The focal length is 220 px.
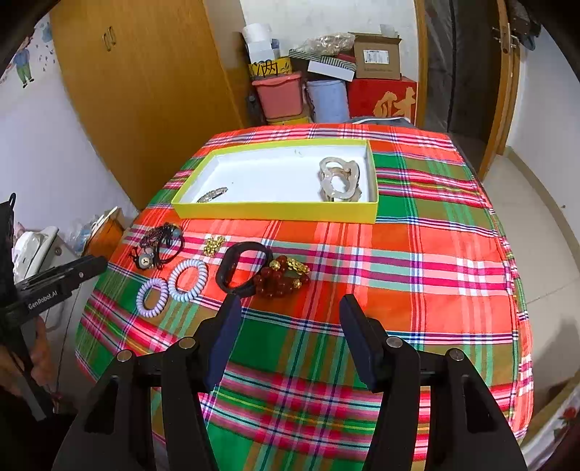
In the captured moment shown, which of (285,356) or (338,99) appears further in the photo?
(338,99)

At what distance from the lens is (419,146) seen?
1.092 feet

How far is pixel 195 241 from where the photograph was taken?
278 mm

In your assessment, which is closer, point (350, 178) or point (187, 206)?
point (350, 178)

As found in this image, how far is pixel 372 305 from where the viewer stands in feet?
0.609

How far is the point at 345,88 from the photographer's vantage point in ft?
2.826

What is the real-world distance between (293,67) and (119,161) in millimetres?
962

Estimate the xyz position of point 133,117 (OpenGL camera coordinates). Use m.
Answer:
(-0.655, 0.535, -0.661)

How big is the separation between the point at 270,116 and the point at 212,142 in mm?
574

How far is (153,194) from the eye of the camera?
1.032 m

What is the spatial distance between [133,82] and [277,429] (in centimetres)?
105.8

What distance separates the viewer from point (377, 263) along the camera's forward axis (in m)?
0.211

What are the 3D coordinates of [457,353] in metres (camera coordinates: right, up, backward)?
(0.065, -0.043, -0.060)

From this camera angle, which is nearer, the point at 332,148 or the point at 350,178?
the point at 350,178

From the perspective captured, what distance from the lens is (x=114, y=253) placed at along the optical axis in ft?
0.986

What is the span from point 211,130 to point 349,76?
2.143ft

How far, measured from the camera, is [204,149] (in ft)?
1.537

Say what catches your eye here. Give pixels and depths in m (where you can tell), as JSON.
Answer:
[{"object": "doorway", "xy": [468, 73]}, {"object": "wooden wardrobe", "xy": [145, 91], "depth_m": 0.578}, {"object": "plaid cloth", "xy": [417, 275], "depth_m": 0.193}, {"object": "small brooch", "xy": [212, 194], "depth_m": 0.323}, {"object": "red bead bracelet", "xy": [283, 277]}, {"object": "yellow-rimmed white box", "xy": [276, 209], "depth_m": 0.257}]
